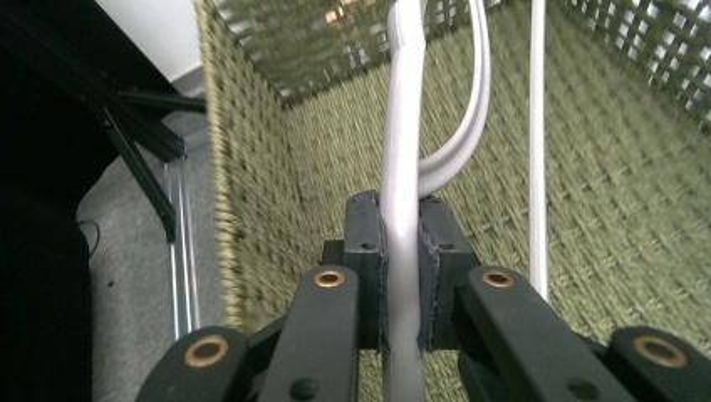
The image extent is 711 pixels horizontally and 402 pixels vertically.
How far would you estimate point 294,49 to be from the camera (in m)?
0.289

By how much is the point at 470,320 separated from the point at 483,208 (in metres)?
0.172

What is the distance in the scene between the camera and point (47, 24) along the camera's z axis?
865mm

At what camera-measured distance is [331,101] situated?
315mm

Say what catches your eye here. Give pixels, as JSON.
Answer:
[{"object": "grey hanger", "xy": [401, 168]}]

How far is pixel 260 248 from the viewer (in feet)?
0.537

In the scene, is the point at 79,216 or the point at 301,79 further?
the point at 79,216

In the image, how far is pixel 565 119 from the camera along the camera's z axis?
0.809ft

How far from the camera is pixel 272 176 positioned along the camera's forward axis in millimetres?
227

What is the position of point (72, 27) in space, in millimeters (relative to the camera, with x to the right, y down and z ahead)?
(-703, -430, 898)

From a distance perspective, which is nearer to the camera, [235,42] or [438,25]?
[235,42]

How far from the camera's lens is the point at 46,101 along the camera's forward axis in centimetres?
94.4

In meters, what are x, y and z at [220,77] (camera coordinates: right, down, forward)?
(-0.076, -0.070, 0.206)

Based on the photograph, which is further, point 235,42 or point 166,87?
point 166,87

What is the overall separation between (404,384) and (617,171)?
0.211m

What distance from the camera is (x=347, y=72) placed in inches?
12.36

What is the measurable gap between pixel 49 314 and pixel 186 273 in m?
0.328

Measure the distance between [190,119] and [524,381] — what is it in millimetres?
1418
